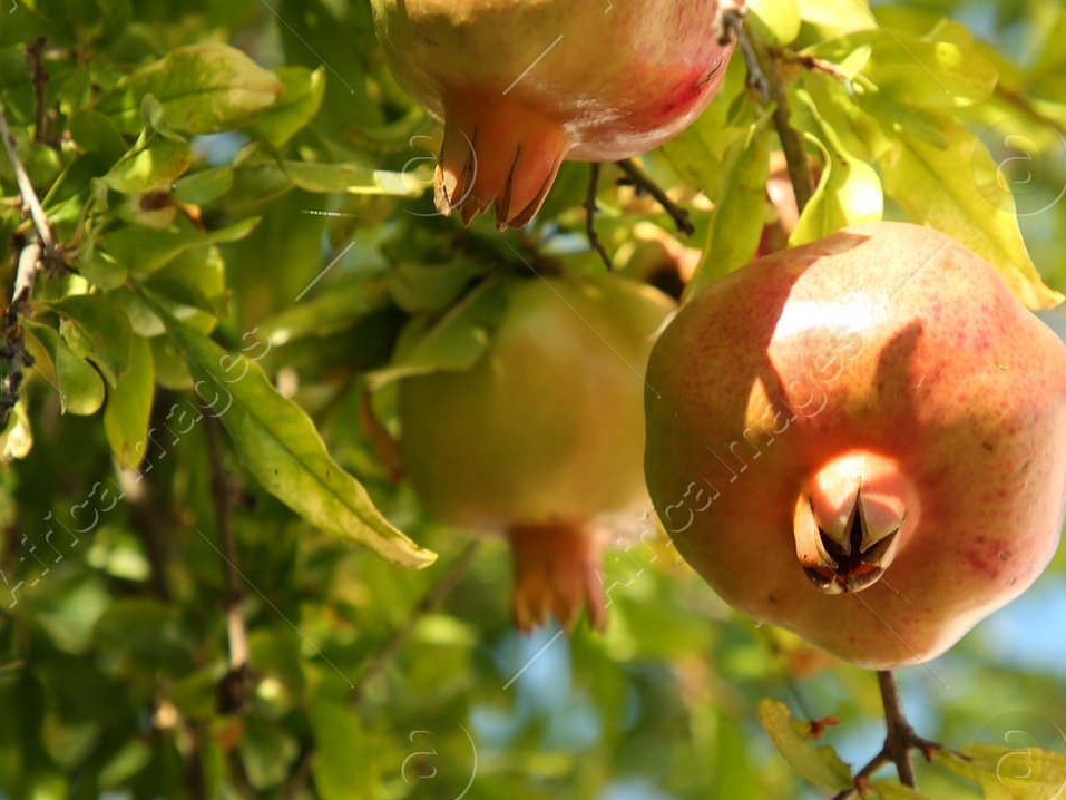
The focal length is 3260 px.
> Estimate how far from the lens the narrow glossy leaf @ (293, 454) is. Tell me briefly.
Roughly 0.596 metres from the viewpoint.
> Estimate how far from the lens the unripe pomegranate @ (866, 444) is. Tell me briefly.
Roughly 0.554 metres from the viewpoint.
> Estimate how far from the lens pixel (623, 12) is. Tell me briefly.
Roughly 0.549 metres from the viewpoint.
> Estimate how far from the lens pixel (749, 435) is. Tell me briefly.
Roughly 0.557 metres from the viewpoint.
